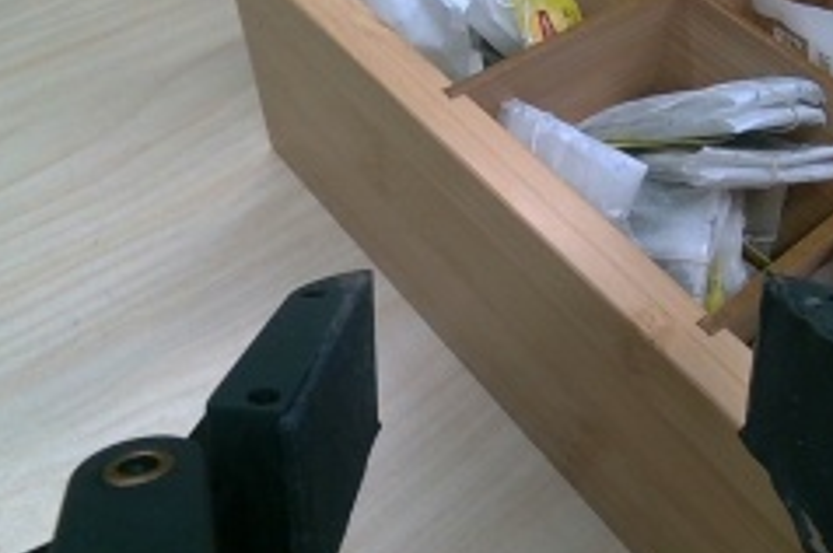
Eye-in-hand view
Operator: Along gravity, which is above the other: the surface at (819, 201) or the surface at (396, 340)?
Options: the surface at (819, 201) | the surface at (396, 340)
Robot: the surface at (819, 201)
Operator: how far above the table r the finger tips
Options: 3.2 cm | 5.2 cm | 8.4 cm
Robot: 8.4 cm
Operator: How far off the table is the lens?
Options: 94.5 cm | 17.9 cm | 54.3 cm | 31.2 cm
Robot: 17.9 cm
